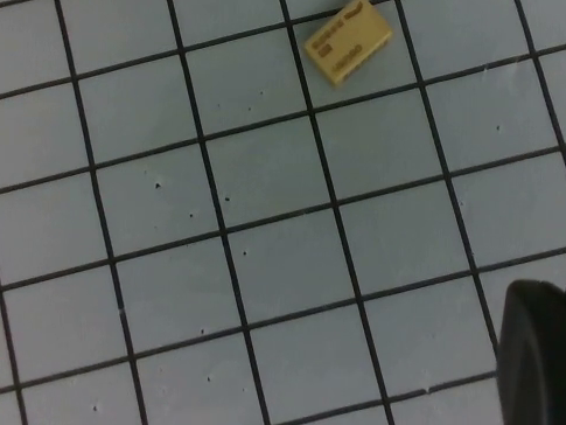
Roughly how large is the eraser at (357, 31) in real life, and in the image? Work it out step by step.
Real span ≈ 3.6 cm
Edge pixels: (318, 66), (379, 13)
Span in the image = sqrt((379 - 318)^2 + (66 - 13)^2) = 81 px
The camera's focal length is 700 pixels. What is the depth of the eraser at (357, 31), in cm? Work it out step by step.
Depth = focal length * real span / span in the image = 700 * 3.6 / 81 = 31.1 cm
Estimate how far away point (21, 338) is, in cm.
31.2
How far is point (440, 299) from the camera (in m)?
0.305
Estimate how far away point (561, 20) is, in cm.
32.0
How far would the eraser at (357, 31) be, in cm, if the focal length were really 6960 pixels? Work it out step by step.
Depth = focal length * real span / span in the image = 6960 * 3.6 / 81 = 309.3 cm
